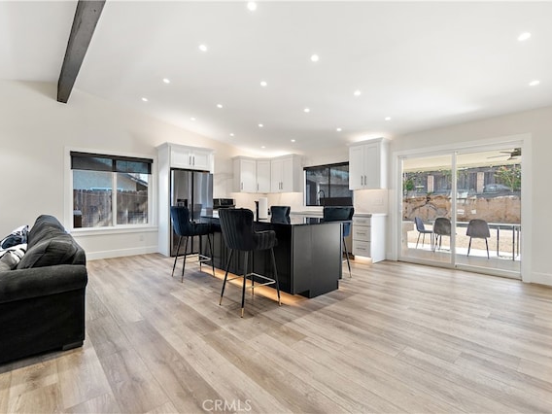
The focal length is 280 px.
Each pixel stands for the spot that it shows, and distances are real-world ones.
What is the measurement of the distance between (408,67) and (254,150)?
4.72m

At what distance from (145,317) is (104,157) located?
4020mm

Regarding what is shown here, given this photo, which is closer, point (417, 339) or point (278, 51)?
point (417, 339)

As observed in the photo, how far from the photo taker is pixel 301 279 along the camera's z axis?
311 cm

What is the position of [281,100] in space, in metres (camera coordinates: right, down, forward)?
(0.09, -1.69, 4.39)

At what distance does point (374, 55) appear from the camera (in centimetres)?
303

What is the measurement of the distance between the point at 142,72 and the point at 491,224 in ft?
19.5

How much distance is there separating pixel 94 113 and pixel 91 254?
2700 mm

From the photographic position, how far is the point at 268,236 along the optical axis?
2.83 metres

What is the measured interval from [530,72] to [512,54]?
488 mm

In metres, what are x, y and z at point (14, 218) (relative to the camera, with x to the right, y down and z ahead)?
(-4.37, 0.19, 4.59)

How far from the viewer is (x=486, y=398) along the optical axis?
1579mm

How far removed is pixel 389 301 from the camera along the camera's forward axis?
3121 millimetres

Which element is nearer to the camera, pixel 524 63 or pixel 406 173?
pixel 524 63

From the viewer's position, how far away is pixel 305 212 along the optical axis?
21.0 ft

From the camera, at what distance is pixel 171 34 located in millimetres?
3188

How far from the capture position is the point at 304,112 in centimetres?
472

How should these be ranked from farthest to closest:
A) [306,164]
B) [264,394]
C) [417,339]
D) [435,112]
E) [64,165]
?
[306,164]
[64,165]
[435,112]
[417,339]
[264,394]

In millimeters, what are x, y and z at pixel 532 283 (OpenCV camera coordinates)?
(3588, 1069, 3881)

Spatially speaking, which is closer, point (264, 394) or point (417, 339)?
point (264, 394)

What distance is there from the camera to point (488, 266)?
14.6 feet

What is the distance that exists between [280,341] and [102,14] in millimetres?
3853

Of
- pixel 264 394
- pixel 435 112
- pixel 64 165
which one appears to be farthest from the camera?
pixel 64 165
